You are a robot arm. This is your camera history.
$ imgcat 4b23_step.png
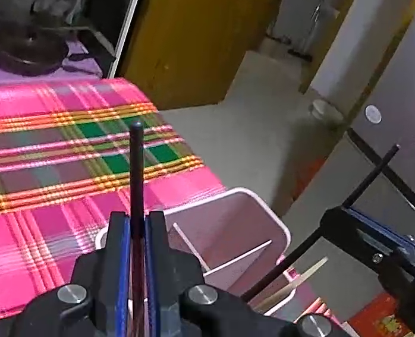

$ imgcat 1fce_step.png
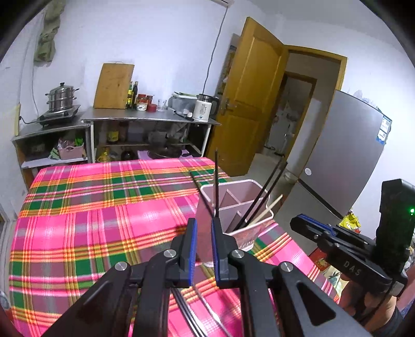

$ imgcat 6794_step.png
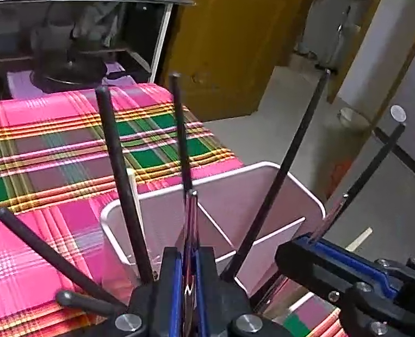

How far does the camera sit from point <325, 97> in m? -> 2.989 metres
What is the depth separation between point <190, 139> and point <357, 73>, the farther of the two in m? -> 2.219 metres
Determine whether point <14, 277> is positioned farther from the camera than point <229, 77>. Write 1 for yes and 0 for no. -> 0
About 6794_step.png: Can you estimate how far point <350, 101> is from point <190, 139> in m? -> 2.767 metres
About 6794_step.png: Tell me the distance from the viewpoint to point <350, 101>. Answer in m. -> 2.847 metres
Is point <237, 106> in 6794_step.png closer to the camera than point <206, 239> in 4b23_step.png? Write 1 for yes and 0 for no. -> 0
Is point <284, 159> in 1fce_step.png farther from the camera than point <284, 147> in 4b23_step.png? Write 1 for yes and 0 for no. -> 1
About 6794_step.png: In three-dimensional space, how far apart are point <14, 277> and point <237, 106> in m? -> 1.900 metres
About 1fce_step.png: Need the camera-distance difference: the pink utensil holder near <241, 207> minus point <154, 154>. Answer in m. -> -1.050 metres
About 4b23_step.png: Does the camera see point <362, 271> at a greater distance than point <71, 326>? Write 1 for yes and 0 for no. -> 1
